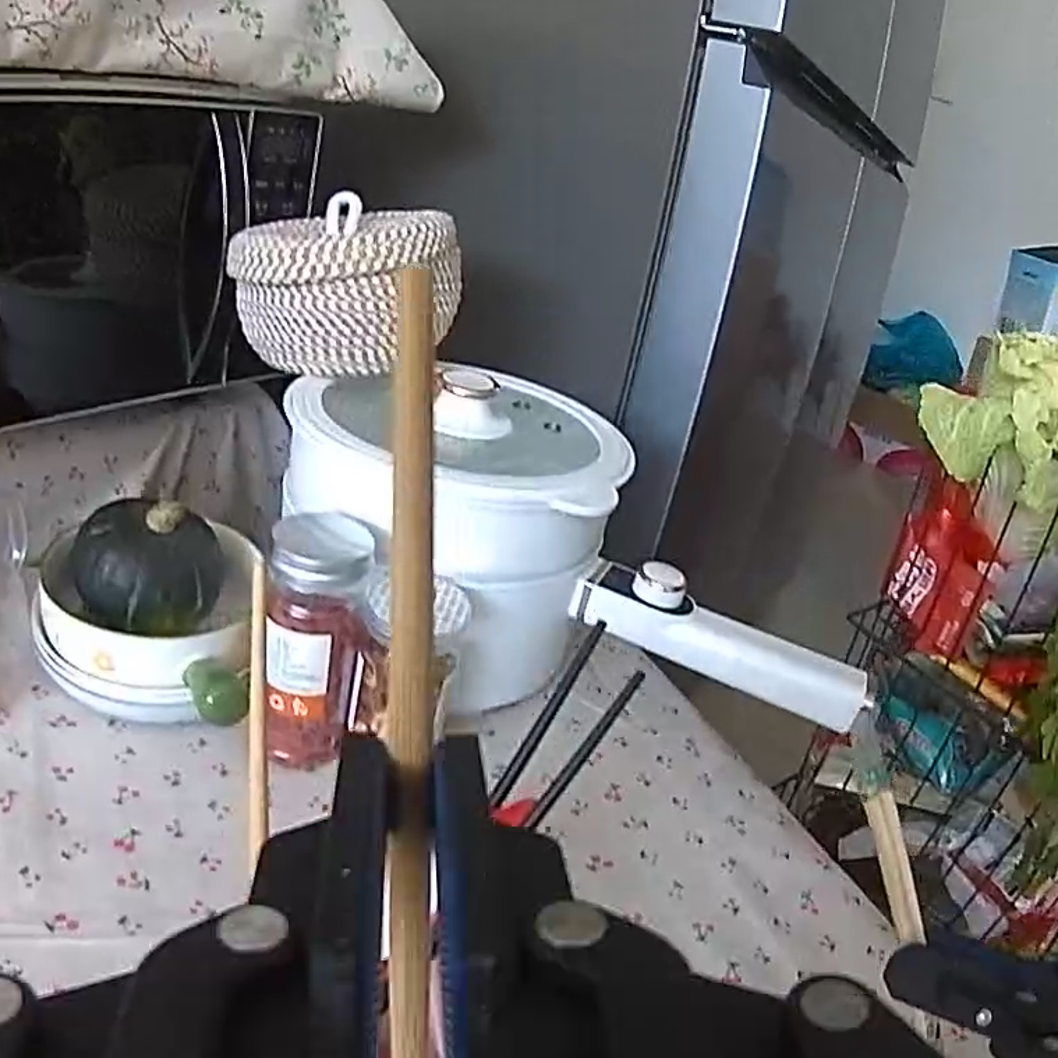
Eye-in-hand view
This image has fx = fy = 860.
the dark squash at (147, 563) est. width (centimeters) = 10.1
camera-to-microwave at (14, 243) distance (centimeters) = 51.8
